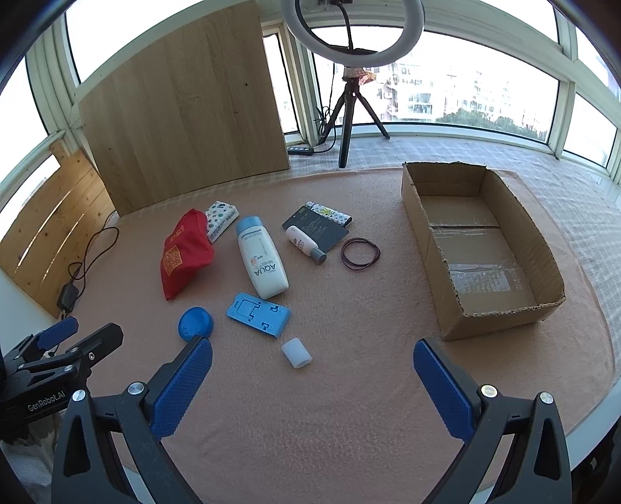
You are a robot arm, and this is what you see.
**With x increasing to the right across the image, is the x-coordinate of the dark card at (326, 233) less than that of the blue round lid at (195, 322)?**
No

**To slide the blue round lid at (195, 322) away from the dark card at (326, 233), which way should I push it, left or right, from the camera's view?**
Left

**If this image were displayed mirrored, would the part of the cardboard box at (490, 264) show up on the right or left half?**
Left

